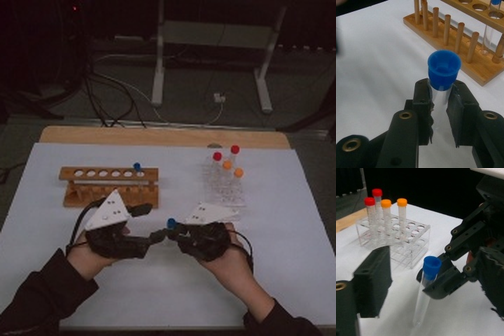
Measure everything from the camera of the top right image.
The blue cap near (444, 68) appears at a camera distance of 6.9 centimeters.
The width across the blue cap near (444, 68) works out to 1.2 centimeters.
